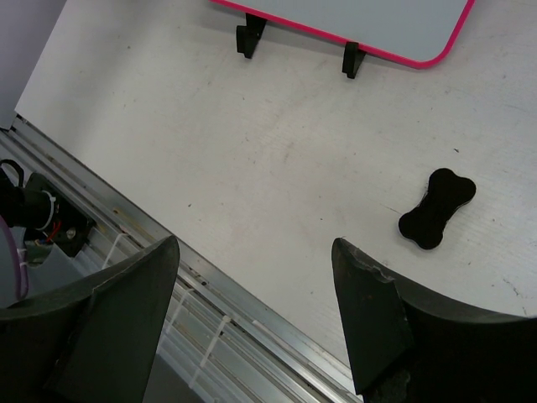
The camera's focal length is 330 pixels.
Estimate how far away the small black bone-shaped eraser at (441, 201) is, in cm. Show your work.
Real size ≈ 7.0 cm
Edge pixels: (413, 241), (459, 176)
Apparent size = √((459 − 413)² + (241 − 176)²) = 80 px
Distance from the camera = focal length × real size / apparent size = 330 × 7.0 / 80 = 28.9 cm
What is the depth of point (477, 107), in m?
0.307
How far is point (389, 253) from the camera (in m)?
0.321
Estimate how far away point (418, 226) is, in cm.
29.8
